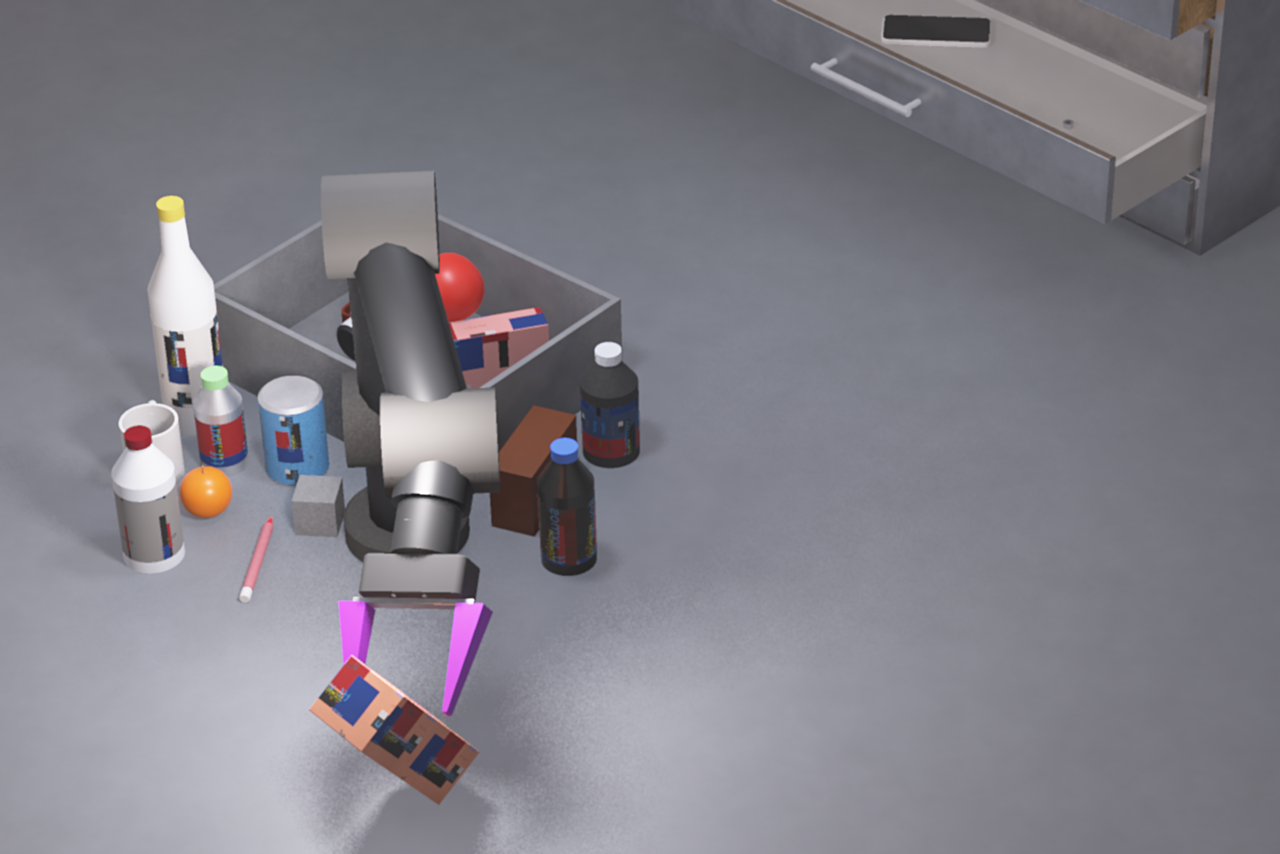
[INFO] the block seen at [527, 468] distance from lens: 365 centimeters.
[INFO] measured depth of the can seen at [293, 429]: 372 centimeters.
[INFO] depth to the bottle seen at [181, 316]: 375 centimeters.
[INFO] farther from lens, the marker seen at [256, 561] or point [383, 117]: Point [383, 117].
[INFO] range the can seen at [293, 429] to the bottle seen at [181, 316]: 19 centimeters.
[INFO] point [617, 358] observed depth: 372 centimeters.
